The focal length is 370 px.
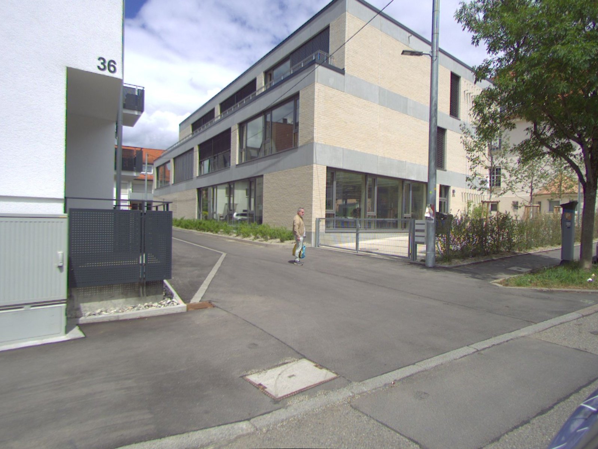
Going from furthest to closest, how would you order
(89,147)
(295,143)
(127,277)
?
(295,143) → (89,147) → (127,277)

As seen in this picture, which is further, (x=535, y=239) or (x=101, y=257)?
(x=535, y=239)

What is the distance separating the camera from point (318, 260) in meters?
12.0

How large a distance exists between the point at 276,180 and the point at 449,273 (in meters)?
11.6

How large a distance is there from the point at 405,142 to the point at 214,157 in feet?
47.7

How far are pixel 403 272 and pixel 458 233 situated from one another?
281 cm

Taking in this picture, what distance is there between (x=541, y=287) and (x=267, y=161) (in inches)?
586

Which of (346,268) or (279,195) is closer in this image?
(346,268)

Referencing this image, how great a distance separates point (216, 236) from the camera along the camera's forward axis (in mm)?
21621

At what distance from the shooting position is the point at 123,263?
527cm

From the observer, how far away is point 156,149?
60.5 metres

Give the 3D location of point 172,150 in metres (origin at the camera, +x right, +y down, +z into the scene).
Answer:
(-13.27, -7.47, 38.49)

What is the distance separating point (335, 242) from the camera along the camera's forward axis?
57.5ft

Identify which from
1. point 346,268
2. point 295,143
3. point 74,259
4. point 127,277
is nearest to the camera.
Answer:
point 74,259

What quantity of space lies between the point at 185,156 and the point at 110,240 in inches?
1240

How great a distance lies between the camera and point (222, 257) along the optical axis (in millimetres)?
12568

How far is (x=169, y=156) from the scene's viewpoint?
39.5m

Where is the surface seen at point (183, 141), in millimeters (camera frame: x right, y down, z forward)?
(-10902, -7465, 34686)

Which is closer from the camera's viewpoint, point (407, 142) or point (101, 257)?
point (101, 257)

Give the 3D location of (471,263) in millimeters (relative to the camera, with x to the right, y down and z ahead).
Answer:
(5248, 1126, 11372)

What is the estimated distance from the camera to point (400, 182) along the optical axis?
71.0ft

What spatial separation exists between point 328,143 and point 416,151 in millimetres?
7347

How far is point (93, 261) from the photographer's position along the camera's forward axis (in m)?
5.38
